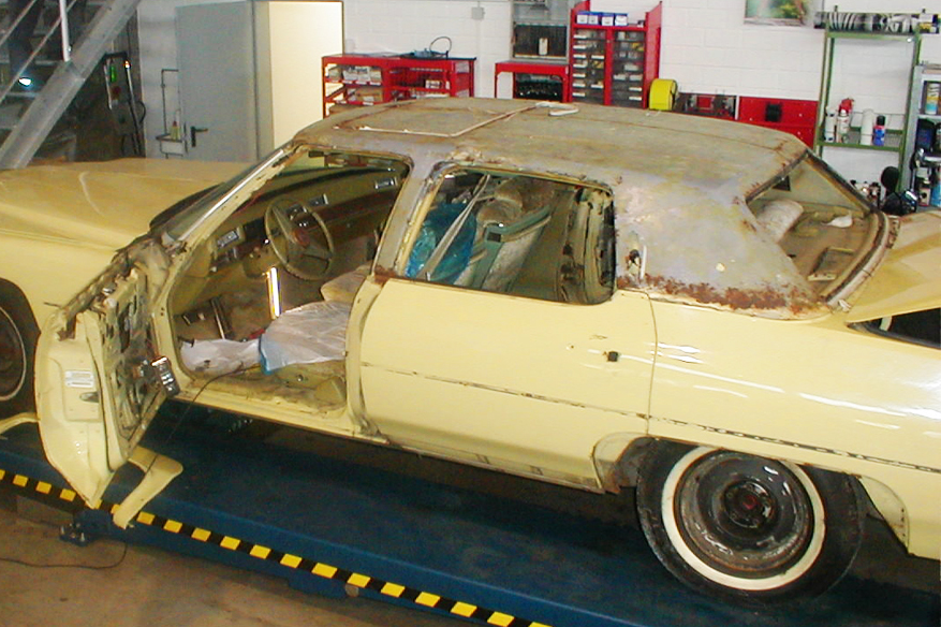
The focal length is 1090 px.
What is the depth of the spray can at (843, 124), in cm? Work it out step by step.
Opposite edges: (843, 109), (841, 143)
Real span ≈ 23.7 cm
Span in pixels = √((843 − 841)² + (143 − 109)²) = 34 px
Depth = focal length × real span ÷ span in pixels = 1090 × 23.7 ÷ 34 = 759.8 cm
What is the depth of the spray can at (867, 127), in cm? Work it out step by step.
Opposite edges: (870, 109), (864, 145)
Real span ≈ 25.2 cm
Span in pixels = √((870 − 864)² + (145 − 109)²) = 36 px
Depth = focal length × real span ÷ span in pixels = 1090 × 25.2 ÷ 36 = 763.0 cm
